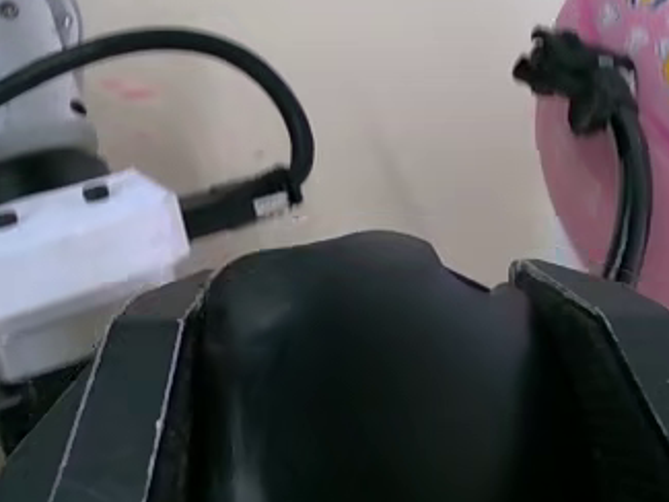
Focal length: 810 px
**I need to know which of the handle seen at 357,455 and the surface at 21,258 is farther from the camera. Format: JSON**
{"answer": "surface at 21,258"}

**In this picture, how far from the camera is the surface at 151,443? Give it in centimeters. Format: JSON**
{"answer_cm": 6.3}

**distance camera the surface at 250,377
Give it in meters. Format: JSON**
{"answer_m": 0.073}

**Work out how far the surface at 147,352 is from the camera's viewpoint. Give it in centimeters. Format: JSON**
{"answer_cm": 7.2}

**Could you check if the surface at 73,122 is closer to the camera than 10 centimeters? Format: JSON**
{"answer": false}

